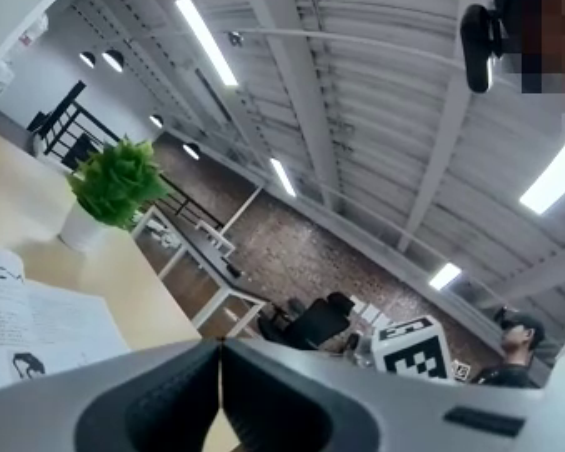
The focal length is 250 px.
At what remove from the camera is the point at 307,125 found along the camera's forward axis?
2.991 meters

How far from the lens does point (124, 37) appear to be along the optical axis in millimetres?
3534

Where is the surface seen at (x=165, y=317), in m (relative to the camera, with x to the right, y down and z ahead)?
(-0.271, 0.225, 0.542)

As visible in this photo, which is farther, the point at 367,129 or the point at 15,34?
the point at 367,129

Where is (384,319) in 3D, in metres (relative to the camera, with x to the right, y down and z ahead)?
(1.773, 1.583, 4.227)

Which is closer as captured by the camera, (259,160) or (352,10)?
(352,10)

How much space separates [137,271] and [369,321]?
4341mm

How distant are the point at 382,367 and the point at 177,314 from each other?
554 millimetres

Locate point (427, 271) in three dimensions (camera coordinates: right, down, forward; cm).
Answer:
(253.6, 78.0, 426.5)

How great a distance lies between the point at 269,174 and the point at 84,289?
4.444 meters

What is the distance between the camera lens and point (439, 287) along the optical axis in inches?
141.69

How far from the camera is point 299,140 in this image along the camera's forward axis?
4025 millimetres

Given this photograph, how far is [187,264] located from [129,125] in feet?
10.646

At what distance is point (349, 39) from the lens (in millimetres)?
1556

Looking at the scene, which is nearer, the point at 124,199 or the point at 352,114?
the point at 124,199

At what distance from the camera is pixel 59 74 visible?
304.7 centimetres

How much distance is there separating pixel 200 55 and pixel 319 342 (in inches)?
159.22

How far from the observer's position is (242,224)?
4.618 metres

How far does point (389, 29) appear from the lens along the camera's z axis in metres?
1.661

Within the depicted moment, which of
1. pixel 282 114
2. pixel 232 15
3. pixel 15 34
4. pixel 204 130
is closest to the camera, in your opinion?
pixel 15 34

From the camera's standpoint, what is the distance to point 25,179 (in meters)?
0.444

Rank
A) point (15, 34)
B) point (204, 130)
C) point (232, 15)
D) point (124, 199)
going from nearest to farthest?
point (124, 199) < point (15, 34) < point (232, 15) < point (204, 130)

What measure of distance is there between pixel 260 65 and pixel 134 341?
3.451 meters
